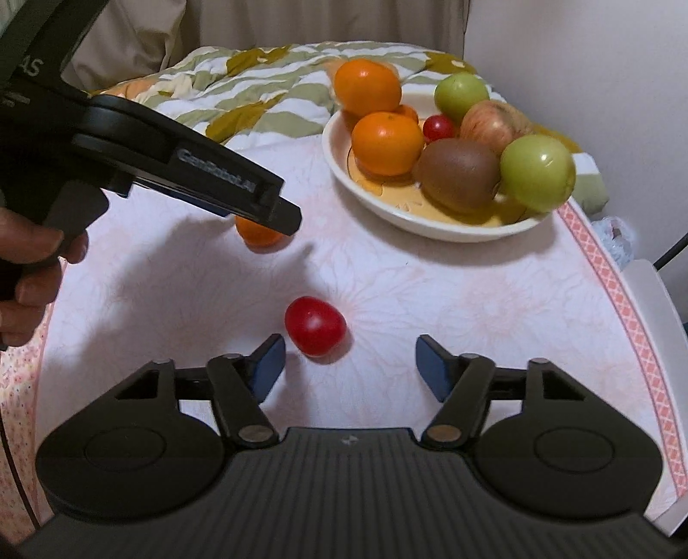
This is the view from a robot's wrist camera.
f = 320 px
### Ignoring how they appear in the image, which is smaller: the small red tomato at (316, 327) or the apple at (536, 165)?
The small red tomato.

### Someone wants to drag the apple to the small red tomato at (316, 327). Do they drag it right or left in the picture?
Left.

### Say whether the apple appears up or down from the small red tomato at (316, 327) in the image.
Up.

